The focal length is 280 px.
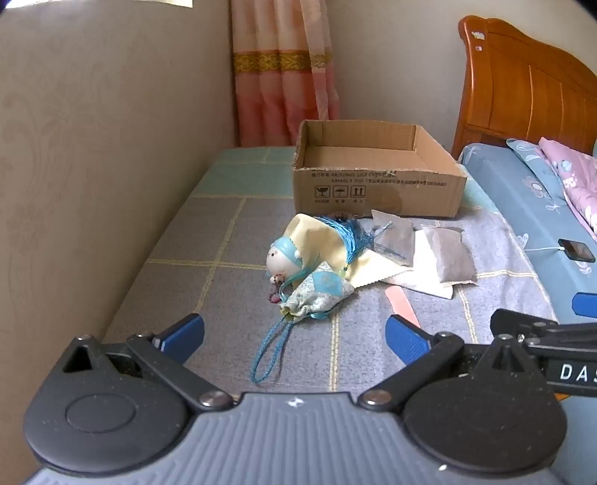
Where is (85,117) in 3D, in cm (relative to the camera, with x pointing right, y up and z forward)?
(-23.2, 14.7, 21.2)

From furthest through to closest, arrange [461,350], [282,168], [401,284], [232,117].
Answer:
1. [232,117]
2. [282,168]
3. [401,284]
4. [461,350]

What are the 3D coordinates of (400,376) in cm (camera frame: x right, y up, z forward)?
(2.9, -3.5, 6.7)

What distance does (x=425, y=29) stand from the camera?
31.96 inches

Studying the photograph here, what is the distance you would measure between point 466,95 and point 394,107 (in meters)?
0.35

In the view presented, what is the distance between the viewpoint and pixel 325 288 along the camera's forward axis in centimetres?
27.3

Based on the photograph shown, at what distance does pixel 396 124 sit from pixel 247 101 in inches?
18.09

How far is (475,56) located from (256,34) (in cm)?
88.7

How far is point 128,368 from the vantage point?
82 millimetres

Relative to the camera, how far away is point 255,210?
415 mm

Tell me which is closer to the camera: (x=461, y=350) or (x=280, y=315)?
(x=461, y=350)

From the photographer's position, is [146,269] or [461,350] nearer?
[461,350]

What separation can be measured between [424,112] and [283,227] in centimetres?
112.6

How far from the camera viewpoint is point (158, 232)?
0.40 m

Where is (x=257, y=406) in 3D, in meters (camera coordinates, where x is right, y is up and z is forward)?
(-0.009, -0.037, 0.058)

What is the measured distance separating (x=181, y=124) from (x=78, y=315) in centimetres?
38.0

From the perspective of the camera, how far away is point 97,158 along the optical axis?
246 mm

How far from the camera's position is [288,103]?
29.49 inches

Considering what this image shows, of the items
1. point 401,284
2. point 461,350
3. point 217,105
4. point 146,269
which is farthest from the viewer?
point 217,105

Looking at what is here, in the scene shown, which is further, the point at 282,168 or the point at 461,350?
the point at 282,168

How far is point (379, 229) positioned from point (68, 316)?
37.7 centimetres

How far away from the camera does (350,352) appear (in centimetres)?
24.4

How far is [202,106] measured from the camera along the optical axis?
531mm
